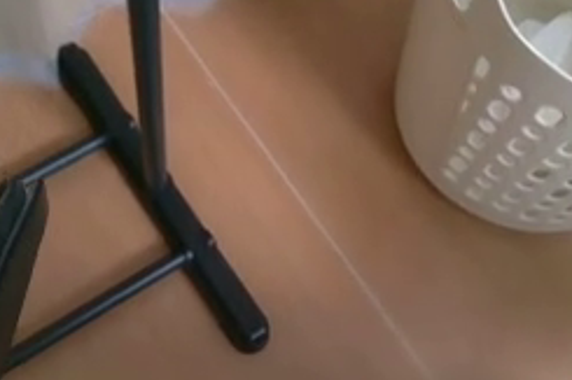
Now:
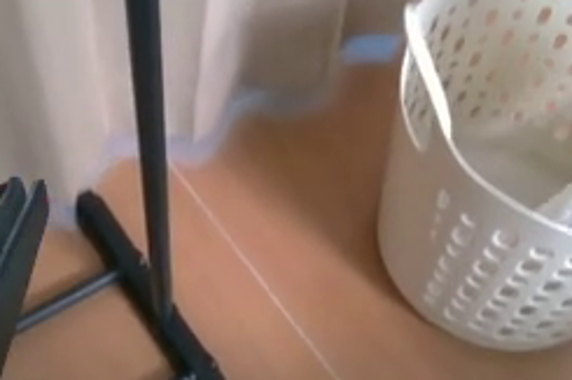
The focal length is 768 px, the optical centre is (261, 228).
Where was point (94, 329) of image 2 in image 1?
[82, 200]
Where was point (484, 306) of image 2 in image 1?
[513, 186]
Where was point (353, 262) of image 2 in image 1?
[367, 130]
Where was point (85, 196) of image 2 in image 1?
[67, 49]
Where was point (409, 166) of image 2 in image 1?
[442, 26]
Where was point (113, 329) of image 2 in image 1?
[102, 200]
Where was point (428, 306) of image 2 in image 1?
[447, 182]
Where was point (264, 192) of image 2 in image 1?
[270, 48]
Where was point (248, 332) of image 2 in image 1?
[250, 206]
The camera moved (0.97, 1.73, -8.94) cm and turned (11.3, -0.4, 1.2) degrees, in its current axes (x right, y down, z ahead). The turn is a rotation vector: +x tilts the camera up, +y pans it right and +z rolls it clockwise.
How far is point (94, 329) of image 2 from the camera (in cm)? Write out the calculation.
In image 1: (82, 200)
Lens distortion: small
Corrected for the turn = (82, 200) rotated by (-11.3, 0.4, -1.2) degrees = (86, 356)
Parallax in y = 356 - 329 = 27 px
Pixels from centre = 356 - 228 = 128 px
Depth = (focal length × move down - pixels from centre × move ahead) / parallax = (768 × 1.73 - 128 × (-8.94)) / 27 = (1328.64 - (-1144.32)) / 27 = 2472.96 / 27 = 91.6 cm
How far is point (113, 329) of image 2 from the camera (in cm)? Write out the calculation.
In image 1: (102, 200)
Lens distortion: small
Corrected for the turn = (102, 200) rotated by (-11.3, 0.4, -1.2) degrees = (107, 356)
Parallax in y = 356 - 329 = 27 px
Pixels from centre = 356 - 228 = 128 px
Depth = (focal length × move down - pixels from centre × move ahead) / parallax = (768 × 1.73 - 128 × (-8.94)) / 27 = (1328.64 - (-1144.32)) / 27 = 2472.96 / 27 = 91.6 cm
